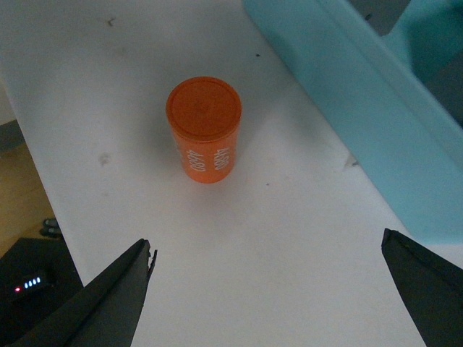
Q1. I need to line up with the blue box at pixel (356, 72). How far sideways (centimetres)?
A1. Right by 7.6 cm

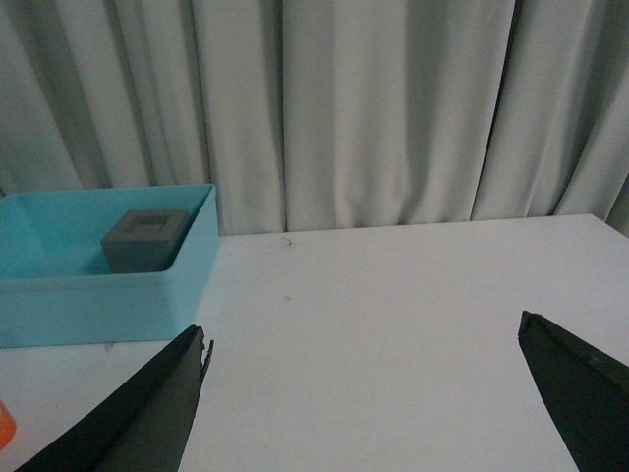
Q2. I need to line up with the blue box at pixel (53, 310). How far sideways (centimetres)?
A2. Left by 29.1 cm

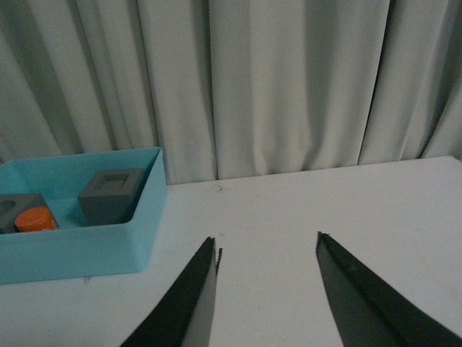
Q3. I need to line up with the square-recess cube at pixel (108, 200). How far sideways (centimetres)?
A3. Left by 21.0 cm

